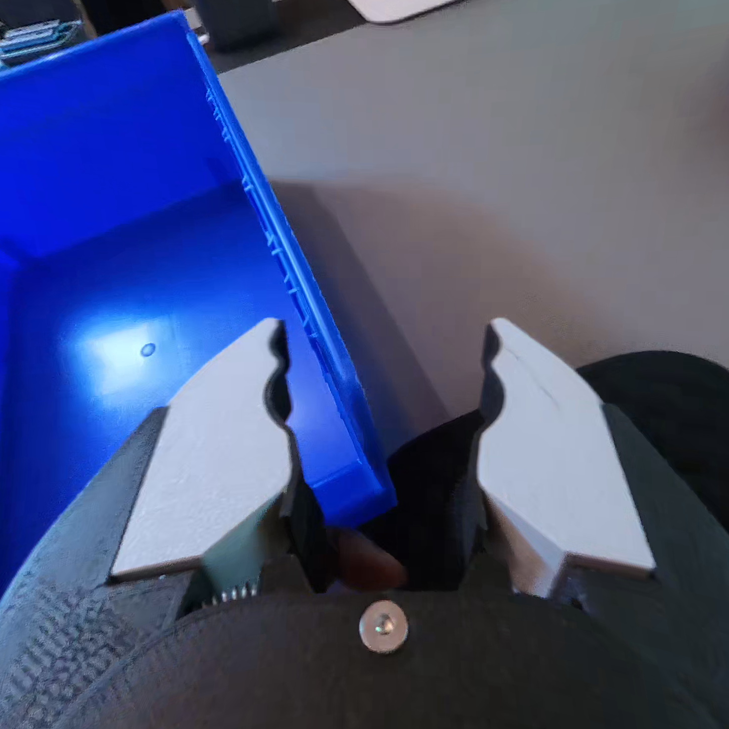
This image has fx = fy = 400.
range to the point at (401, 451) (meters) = 0.18
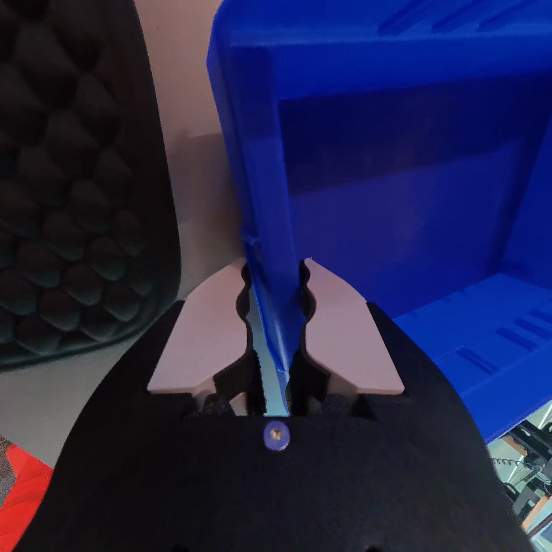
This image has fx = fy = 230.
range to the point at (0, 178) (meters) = 0.08
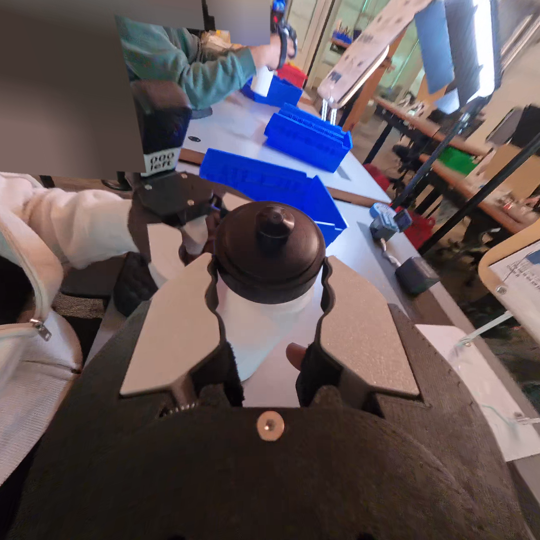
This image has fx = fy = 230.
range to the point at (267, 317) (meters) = 0.15
